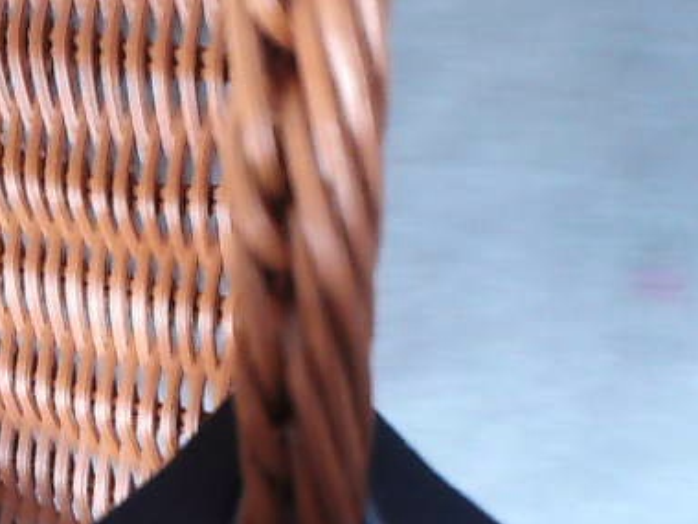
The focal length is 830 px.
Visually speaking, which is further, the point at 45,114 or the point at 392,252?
the point at 392,252

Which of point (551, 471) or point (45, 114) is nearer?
point (45, 114)

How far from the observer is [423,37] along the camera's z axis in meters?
0.226

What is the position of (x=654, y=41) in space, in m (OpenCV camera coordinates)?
(0.078, -0.057, 0.215)

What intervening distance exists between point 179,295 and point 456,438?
4.91 inches

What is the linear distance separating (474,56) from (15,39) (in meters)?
0.118

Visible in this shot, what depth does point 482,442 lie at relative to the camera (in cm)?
26.3

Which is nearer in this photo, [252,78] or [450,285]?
[252,78]

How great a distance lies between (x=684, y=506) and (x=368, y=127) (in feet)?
0.723

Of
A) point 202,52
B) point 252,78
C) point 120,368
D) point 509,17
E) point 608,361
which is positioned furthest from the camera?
point 608,361

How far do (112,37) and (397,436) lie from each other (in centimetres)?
10.5

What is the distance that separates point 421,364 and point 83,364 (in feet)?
0.363

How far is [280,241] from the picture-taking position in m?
0.080

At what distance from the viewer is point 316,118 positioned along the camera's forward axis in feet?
0.247

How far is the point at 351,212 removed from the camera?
0.254 feet

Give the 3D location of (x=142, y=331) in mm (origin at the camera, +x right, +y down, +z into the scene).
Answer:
(-45, 15, 177)

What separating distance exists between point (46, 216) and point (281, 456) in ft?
0.384

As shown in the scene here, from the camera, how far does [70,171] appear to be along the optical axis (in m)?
0.176

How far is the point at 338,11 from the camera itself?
0.073m

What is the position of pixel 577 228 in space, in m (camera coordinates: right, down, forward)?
(0.064, -0.009, 0.235)

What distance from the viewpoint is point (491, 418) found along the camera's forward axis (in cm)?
25.9

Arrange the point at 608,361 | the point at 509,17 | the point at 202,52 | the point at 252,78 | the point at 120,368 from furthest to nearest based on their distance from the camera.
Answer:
the point at 608,361 → the point at 509,17 → the point at 120,368 → the point at 202,52 → the point at 252,78

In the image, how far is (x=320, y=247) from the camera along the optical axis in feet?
0.256
